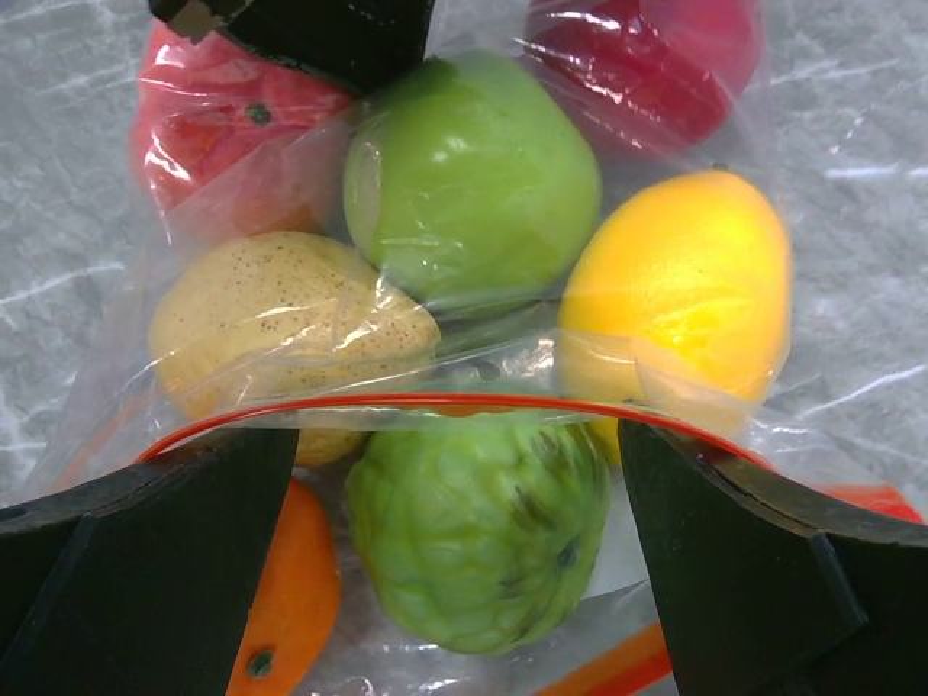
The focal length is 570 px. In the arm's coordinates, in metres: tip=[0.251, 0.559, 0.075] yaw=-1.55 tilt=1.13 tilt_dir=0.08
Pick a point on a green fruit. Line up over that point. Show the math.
Green fruit: at (479, 514)
Where the gripper would land: (454, 415)
Gap right in the image ≈ 0.007 m
Gap up in the image ≈ -0.024 m
Image right, in the arm's axes = (cos(yaw), sin(yaw)) = (cos(-1.55), sin(-1.55)) = (0.021, -1.000)
Image up, in the arm's axes = (-sin(yaw), cos(yaw)) = (1.000, 0.021)
Move = gap right · image right + gap up · image up = 0.007 · (0.021, -1.000) + (-0.024) · (1.000, 0.021) = (-0.024, -0.008) m
New position = tip + move = (0.251, 0.559) + (-0.024, -0.008) = (0.227, 0.551) m
Length of the move = √((-0.024)² + (-0.008)²) = 0.025 m
Lined up to begin with (within 0.02 m)? 0.025 ≥ 0.02, so no
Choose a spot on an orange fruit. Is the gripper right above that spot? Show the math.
Orange fruit: at (674, 315)
Where the gripper would land: (454, 415)
Gap right in the image ≈ 0.056 m
Gap up in the image ≈ 0.023 m
Image right, in the arm's axes = (cos(yaw), sin(yaw)) = (cos(-1.55), sin(-1.55)) = (0.021, -1.000)
Image up, in the arm's axes = (-sin(yaw), cos(yaw)) = (1.000, 0.021)
Move = gap right · image right + gap up · image up = 0.056 · (0.021, -1.000) + 0.023 · (1.000, 0.021) = (0.024, -0.056) m
New position = tip + move = (0.251, 0.559) + (0.024, -0.056) = (0.275, 0.503) m
Length of the move = √(0.024² + (-0.056)²) = 0.061 m
Lined up (within 0.02 m)? 0.061 ≥ 0.02, so no
